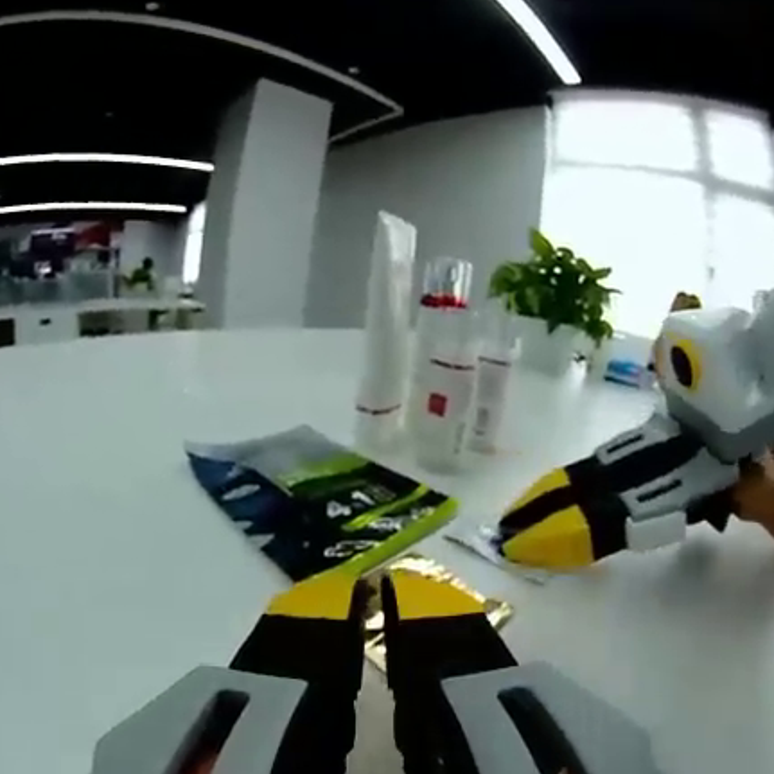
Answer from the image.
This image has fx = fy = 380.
how far between the potted plant at pixel (559,297) and the white tube at pixel (379,401)
Report lengths in centimeters.
=> Roughly 78.4 cm in a straight line.
Would a 5 cm slot accommodate the white tube at pixel (379,401) widthwise? (yes/no)
=> Yes.
closer to camera: the potted plant or the white tube at pixel (379,401)?
=> The white tube sits closer.
Determine the length of the white tube at pixel (379,401). Report lengths in centimeters.
=> Maybe 18.3 cm.
Checking: how far is the gold foil packet from my camera right now in centimeters?
=> It's about 17.8 cm away.
